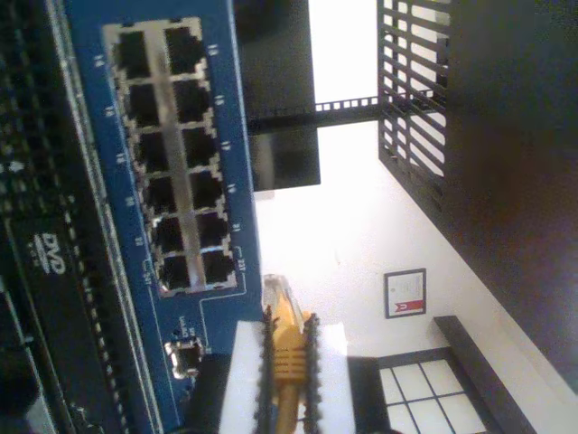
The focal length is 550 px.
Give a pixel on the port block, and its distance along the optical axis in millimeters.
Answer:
(172, 154), 167 millimeters

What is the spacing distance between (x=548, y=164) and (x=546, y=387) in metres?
5.145

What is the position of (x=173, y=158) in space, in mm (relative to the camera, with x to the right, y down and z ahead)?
(-37, -17, 168)

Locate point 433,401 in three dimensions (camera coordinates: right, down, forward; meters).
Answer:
(1.221, 1.657, 4.924)

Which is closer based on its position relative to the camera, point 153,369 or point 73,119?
point 73,119

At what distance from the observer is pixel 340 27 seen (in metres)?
2.611

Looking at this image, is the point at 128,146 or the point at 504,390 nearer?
the point at 128,146

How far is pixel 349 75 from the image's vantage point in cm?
277.1

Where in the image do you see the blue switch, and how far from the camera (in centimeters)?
(118, 194), 17.0 centimeters

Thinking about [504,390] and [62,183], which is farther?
[504,390]

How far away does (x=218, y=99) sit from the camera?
0.535ft

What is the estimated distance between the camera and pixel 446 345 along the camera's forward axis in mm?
5861

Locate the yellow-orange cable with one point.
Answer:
(287, 357)

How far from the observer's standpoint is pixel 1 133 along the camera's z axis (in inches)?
5.78

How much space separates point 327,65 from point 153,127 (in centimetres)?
265.0

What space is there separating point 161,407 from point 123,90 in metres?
0.118

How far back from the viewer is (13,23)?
0.453 ft

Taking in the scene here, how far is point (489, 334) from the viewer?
564.5cm

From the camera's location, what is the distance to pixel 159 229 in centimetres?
18.3

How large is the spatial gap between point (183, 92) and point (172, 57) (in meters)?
0.010
